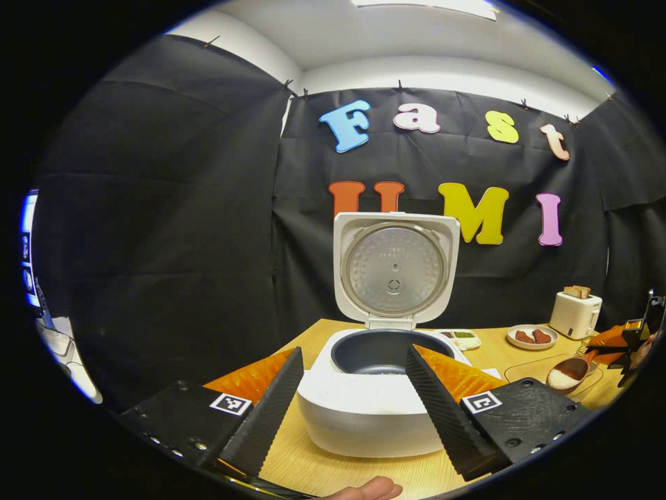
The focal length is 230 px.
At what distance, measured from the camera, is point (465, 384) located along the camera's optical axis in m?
0.074

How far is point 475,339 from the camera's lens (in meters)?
0.543

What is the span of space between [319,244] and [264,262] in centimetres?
26.0

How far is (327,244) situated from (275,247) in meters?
0.244

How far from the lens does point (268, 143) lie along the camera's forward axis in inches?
35.29

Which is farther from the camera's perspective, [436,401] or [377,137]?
[377,137]

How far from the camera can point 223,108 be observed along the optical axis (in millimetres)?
636

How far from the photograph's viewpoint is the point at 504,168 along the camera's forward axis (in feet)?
2.328

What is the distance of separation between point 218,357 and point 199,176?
0.770m

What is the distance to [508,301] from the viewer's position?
2.394ft

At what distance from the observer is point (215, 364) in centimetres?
68.8

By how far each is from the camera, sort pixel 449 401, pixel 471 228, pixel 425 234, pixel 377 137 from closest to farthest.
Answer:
pixel 449 401, pixel 425 234, pixel 471 228, pixel 377 137

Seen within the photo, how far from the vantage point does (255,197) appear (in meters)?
0.881

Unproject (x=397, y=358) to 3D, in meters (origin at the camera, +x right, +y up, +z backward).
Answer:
(0.128, -0.259, -0.399)

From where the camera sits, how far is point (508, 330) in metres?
0.540

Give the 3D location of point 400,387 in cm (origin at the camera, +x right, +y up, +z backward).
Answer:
(6.9, -17.3, -19.2)

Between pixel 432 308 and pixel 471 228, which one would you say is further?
pixel 471 228

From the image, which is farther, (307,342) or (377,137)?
(377,137)

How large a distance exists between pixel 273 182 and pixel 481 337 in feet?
3.603

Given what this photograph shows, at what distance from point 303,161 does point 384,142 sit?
38.8 cm

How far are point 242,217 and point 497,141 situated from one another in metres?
1.209

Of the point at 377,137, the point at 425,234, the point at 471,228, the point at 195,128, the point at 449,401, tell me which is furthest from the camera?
the point at 377,137

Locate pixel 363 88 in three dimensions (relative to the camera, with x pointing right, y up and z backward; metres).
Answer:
(0.125, 1.000, -0.896)
